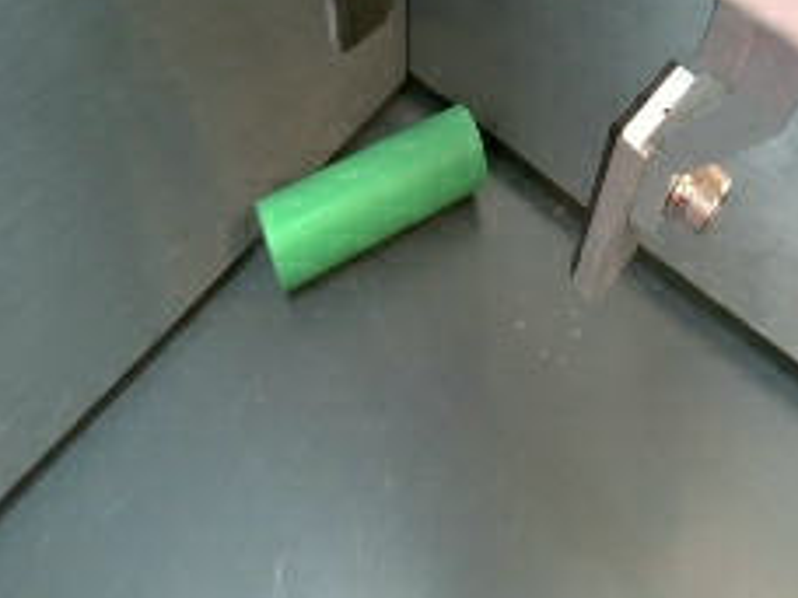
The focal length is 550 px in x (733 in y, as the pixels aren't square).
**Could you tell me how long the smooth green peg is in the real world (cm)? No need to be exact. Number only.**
10

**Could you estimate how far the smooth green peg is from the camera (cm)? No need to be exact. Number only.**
24

